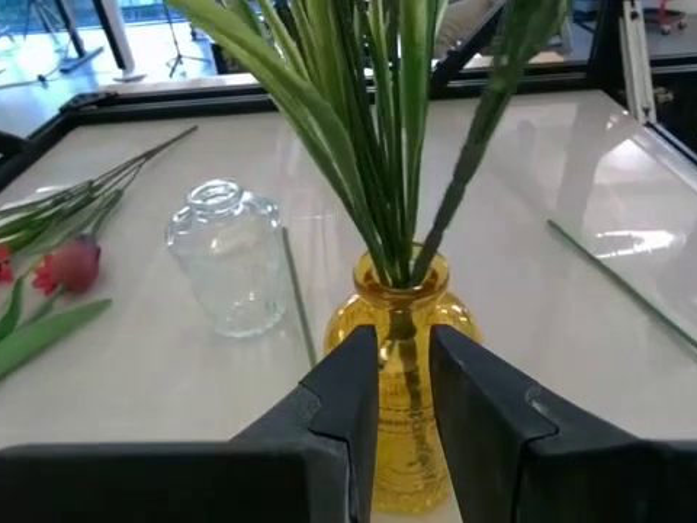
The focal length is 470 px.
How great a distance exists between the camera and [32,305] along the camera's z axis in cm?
36.2

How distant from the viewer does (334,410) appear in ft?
0.22

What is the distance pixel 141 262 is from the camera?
0.40m

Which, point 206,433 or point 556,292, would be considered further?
point 556,292

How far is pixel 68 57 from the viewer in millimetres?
3777

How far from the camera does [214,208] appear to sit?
0.28 meters

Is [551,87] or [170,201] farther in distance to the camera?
[551,87]

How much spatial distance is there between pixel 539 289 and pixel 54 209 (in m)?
0.43

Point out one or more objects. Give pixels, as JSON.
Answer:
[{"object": "clear glass vase", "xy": [224, 254]}]

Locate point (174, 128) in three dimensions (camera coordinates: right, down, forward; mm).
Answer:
(-230, -176, 628)

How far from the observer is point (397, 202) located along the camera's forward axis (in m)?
0.13

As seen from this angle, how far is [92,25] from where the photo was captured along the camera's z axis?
381.6cm

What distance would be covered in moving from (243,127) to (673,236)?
495 mm

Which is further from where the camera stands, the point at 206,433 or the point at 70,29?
the point at 70,29

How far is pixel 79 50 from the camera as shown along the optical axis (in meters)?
3.79

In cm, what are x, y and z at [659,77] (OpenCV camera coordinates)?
(41.1, -24.2, 60.7)

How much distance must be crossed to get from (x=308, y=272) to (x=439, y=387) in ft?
0.95

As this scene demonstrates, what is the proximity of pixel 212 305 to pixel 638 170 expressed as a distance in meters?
0.43
